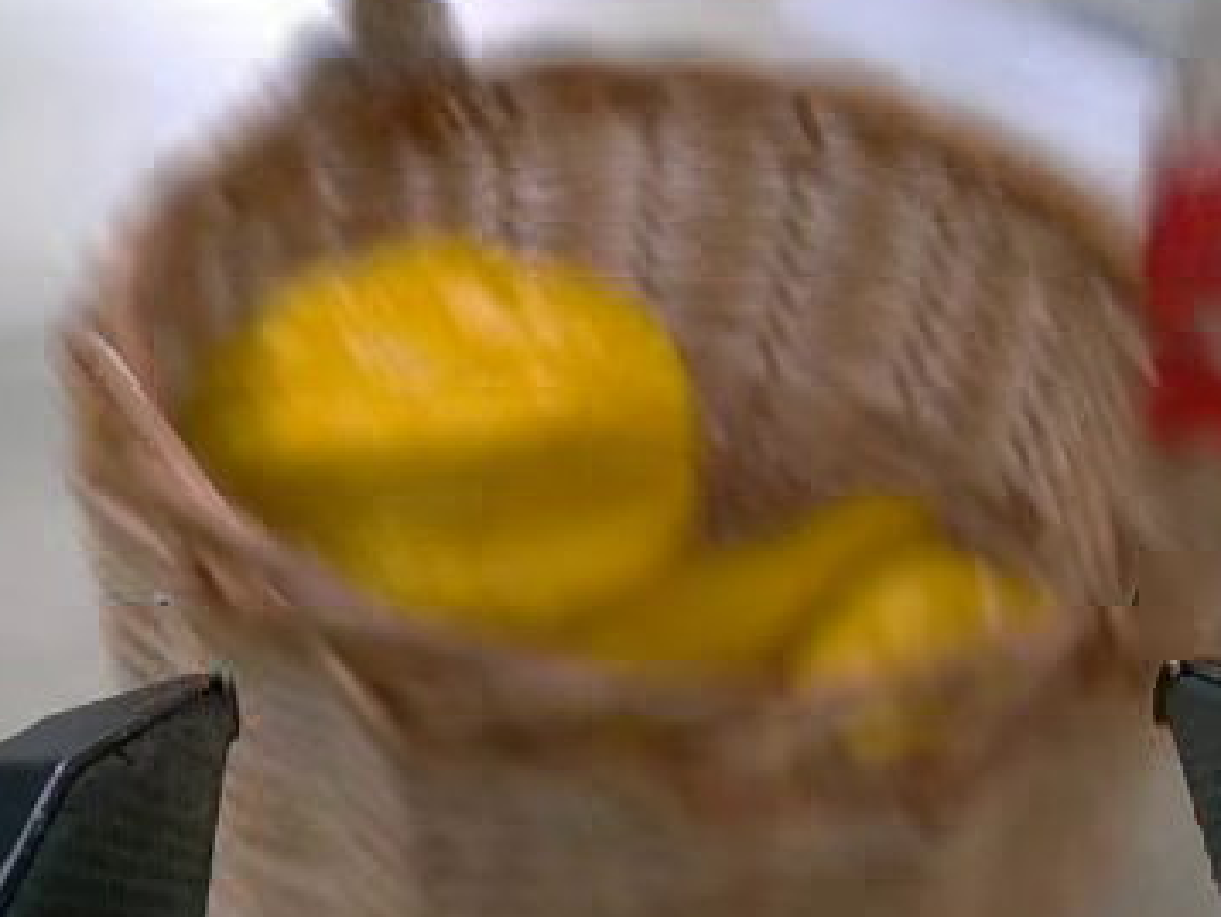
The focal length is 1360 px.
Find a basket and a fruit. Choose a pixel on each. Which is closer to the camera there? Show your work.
Basket: at (634, 915), depth ~ 16.8 cm
Fruit: at (460, 419), depth ~ 22.0 cm
Comparison: 16.8 < 22.0
Closer: basket
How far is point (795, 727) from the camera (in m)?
0.148
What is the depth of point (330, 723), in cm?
16.3
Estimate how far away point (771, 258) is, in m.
0.292
